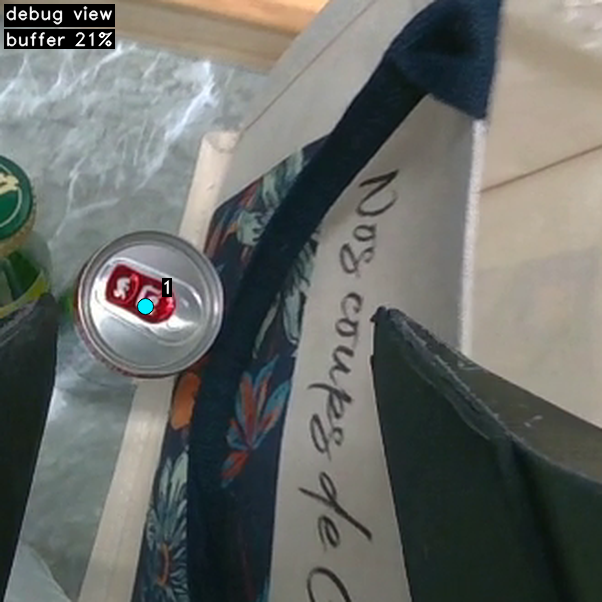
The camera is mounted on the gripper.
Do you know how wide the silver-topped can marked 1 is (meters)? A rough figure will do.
Approx. 0.05 m.
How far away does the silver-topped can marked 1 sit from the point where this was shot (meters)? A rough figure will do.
Approx. 0.25 m.
